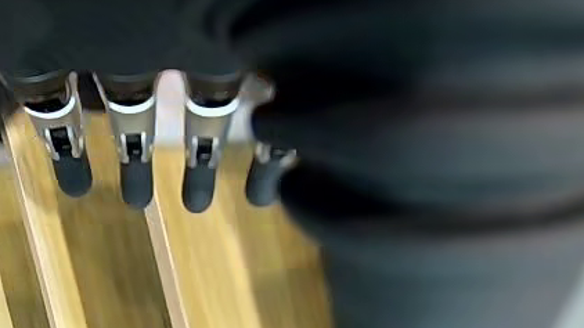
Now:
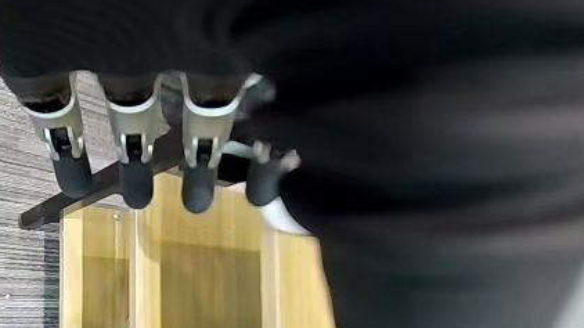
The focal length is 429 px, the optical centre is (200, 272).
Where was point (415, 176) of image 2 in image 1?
on the gripper
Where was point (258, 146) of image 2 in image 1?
on the gripper
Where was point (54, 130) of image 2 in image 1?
on the gripper
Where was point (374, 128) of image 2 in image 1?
on the gripper
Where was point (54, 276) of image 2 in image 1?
out of view
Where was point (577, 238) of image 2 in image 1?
on the gripper
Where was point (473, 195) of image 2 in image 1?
on the gripper
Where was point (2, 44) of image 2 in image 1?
on the gripper
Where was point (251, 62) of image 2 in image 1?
on the gripper
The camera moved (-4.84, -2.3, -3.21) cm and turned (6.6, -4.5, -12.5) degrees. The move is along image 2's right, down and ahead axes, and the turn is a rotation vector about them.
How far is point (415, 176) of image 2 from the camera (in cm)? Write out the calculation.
In image 1: it moves with the camera, so can't triangulate
Estimated depth ≈ 4.9 cm
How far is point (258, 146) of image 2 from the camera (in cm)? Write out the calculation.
In image 1: it moves with the camera, so can't triangulate
Estimated depth ≈ 12.6 cm
